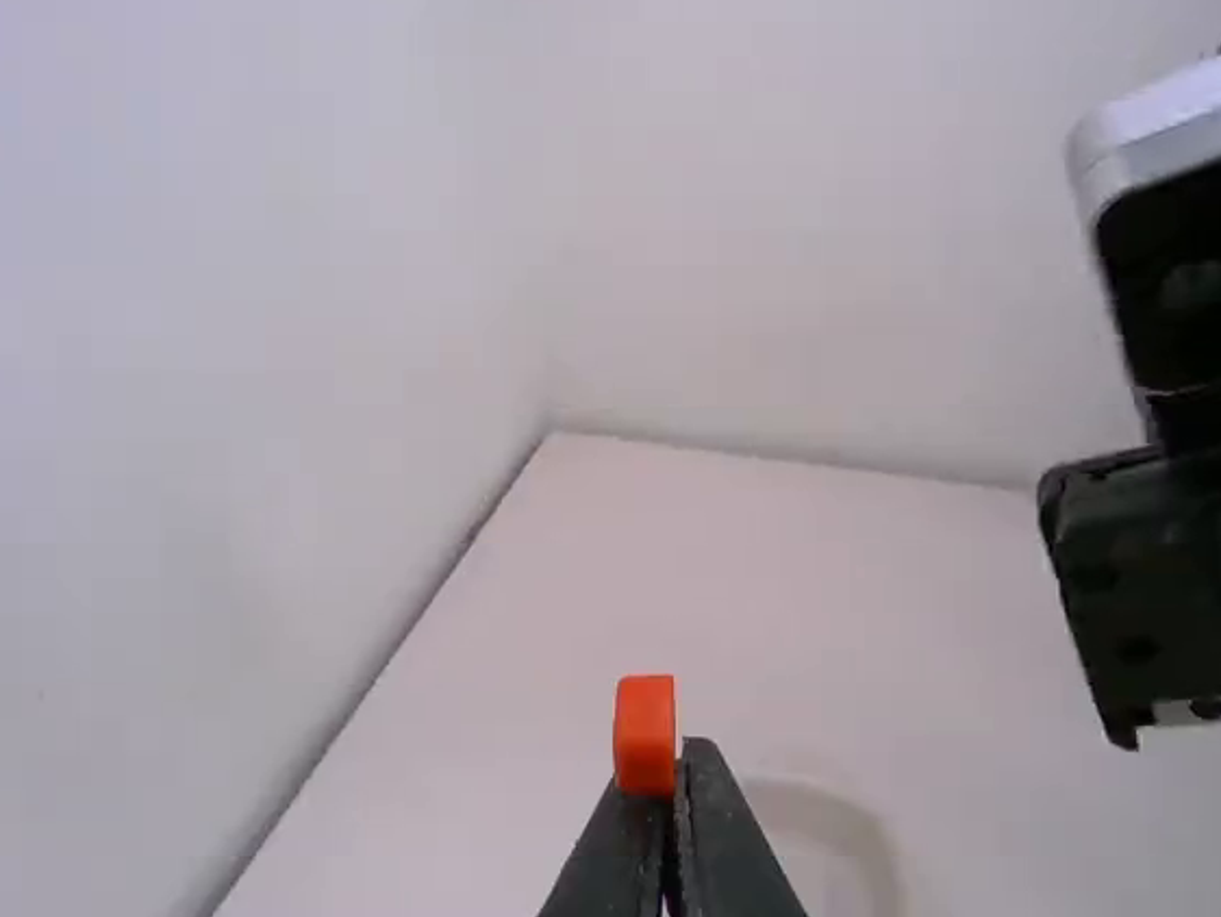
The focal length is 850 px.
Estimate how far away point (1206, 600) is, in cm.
14.7
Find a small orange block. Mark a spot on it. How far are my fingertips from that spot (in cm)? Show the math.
Where the fingertips would meet: at (670, 789), depth ≈ 9.5 cm
Small orange block: at (644, 731), depth ≈ 7.6 cm
Forward = object depth − fingertip depth = 7.6 − 9.5 = -1.9 cm
Right of the fingertips ≈ -0.2 cm
Down from the fingertips ≈ -1.2 cm
Straight-line distance = √(forward² + right² + down²) = √((-1.9)² + (-0.2)² + (-1.2)²) = 2.3 cm
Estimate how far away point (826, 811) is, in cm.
53.6
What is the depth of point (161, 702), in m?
0.449
